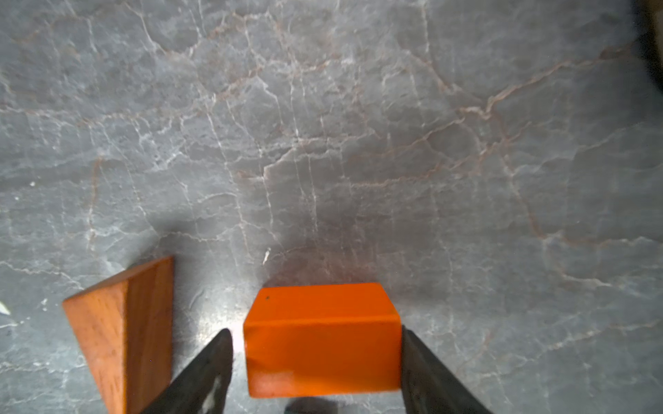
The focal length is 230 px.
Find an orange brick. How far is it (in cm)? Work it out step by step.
Location: (321, 334)
Endpoints: (245, 344), (401, 336)
Size in the image = sqrt((401 - 245)**2 + (344 - 336)**2) = 156 px
True size ~ 5.7 cm
Depth = focal length * true size / size in the image = 230 * 5.7 / 156 = 8.4 cm
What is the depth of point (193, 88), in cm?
10.3
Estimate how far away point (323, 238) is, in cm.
11.2
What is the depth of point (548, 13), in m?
0.101
